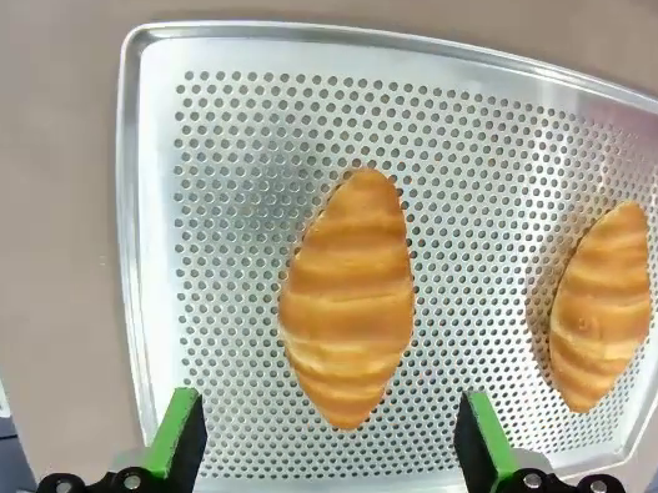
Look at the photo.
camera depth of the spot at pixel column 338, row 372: 22 centimetres.
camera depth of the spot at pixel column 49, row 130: 21 centimetres.
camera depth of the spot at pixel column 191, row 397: 12 centimetres.
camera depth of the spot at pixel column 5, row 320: 24 centimetres.
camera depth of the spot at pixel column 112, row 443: 27 centimetres.
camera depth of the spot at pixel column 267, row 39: 21 centimetres.
